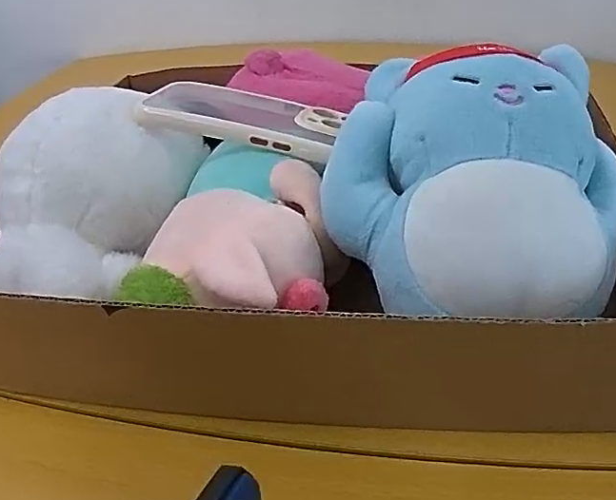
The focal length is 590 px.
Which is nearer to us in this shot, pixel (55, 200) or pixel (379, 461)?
Pixel (379, 461) is closest.

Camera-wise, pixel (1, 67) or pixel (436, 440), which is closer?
It's pixel (436, 440).

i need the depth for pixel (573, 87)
Around 290 millimeters.

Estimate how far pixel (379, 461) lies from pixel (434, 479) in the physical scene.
Roughly 29 millimeters in a straight line.

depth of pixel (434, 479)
Somewhere near 258 millimeters.

